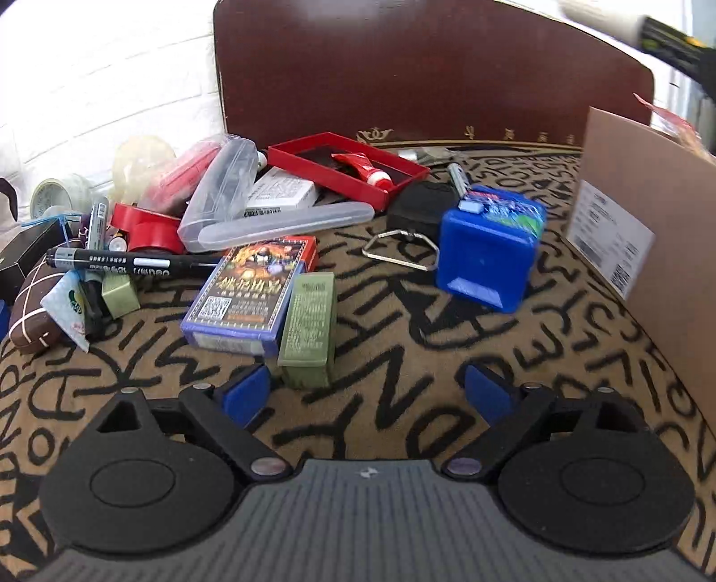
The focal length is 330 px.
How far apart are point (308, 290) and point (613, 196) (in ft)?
0.653

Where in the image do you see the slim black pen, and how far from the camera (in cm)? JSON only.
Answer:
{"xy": [129, 262], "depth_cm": 17.3}

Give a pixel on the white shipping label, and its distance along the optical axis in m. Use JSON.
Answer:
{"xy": [611, 233], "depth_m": 0.178}

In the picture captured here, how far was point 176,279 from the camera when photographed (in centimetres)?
20.3

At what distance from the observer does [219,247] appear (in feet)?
0.619

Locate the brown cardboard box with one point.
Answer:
(662,188)

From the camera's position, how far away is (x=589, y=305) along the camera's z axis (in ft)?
0.592

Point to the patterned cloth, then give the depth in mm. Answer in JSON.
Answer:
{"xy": [381, 314], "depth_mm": 180}

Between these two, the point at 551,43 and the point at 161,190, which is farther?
the point at 551,43

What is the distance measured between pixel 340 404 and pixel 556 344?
11.5 centimetres

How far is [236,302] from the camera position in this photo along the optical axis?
16.6 centimetres

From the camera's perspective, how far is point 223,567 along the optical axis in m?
0.034

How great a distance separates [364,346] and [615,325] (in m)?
0.153

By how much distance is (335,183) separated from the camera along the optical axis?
0.259 meters

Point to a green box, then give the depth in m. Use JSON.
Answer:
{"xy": [308, 331], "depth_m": 0.152}

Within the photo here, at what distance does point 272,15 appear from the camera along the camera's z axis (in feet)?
0.810

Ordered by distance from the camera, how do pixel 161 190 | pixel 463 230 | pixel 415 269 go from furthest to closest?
pixel 161 190
pixel 415 269
pixel 463 230

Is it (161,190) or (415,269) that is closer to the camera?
(415,269)

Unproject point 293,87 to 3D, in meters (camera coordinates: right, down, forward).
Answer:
(-0.078, -0.217, 0.304)

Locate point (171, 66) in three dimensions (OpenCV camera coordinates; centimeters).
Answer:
(-20.5, -23.8, 25.1)

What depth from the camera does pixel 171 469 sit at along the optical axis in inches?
2.07

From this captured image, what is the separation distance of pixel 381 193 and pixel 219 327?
0.157 metres
